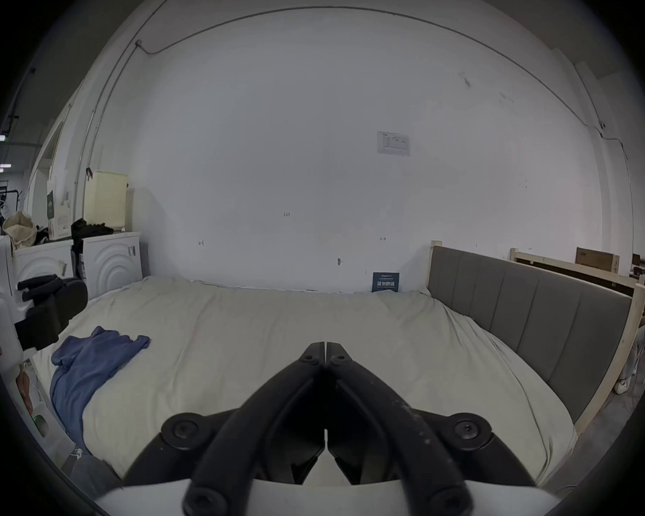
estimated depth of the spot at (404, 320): 0.768 meters
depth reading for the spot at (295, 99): 1.104 meters
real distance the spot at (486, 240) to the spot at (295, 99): 1.700 meters
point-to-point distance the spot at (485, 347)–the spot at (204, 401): 0.811 meters
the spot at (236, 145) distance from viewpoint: 1.168 meters
